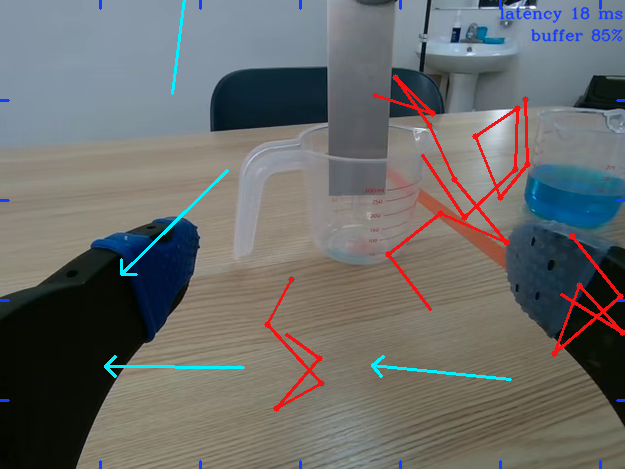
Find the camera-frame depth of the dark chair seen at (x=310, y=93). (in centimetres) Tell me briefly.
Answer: The depth is 71.8 centimetres.
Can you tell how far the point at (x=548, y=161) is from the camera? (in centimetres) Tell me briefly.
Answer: 32.0 centimetres.
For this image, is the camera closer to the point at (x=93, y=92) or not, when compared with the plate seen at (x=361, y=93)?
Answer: No
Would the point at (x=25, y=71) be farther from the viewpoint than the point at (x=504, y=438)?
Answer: Yes
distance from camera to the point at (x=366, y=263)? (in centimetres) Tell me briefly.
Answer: That's 28.2 centimetres.
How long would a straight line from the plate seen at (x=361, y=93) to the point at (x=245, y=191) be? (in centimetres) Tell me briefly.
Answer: Straight line: 10.2 centimetres.
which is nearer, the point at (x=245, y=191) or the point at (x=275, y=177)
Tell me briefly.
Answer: It's the point at (x=245, y=191).
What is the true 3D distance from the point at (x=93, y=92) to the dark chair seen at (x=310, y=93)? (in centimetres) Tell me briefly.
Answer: approx 69.2 centimetres
